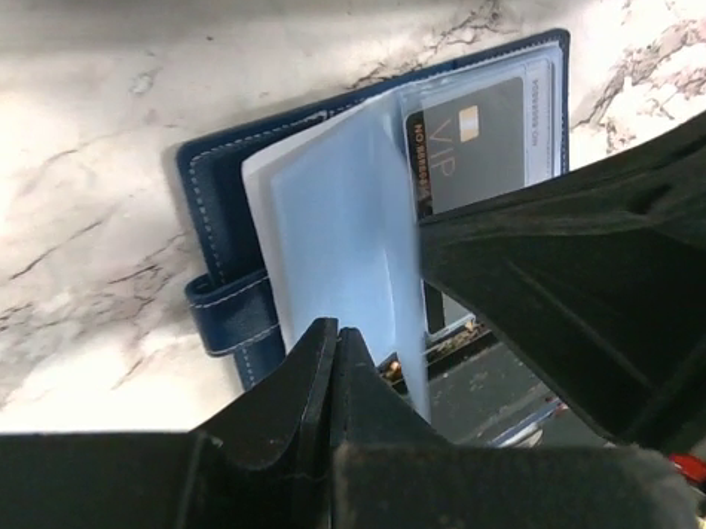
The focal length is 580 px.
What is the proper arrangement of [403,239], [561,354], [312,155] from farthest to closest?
[403,239] > [312,155] > [561,354]

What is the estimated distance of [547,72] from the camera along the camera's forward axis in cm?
22.0

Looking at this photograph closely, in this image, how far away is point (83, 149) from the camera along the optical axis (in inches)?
5.81

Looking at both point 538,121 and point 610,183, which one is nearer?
point 610,183

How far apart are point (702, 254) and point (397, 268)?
0.11 m

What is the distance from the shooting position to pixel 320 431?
0.271 ft

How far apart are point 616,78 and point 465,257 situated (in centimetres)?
14.6

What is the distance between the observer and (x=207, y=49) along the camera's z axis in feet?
0.51

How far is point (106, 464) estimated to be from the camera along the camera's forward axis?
0.03m

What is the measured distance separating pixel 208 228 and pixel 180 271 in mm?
17

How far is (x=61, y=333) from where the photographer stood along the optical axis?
0.528 feet

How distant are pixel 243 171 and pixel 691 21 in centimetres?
22.9

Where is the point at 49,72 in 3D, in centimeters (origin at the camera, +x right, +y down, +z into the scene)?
(-7.2, -4.6, 13.8)

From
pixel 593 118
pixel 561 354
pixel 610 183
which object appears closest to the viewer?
pixel 610 183

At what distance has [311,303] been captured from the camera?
0.612 ft

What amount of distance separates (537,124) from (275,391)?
0.17 m

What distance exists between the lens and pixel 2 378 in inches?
6.16

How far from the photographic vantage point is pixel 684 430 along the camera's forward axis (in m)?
0.11

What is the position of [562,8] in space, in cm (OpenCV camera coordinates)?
(7.9, -9.7, 21.9)

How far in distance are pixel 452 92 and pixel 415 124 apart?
19 mm

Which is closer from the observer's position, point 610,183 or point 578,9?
point 610,183

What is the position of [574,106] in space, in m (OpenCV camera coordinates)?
(0.092, -0.066, 0.241)

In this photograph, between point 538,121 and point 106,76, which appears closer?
point 106,76
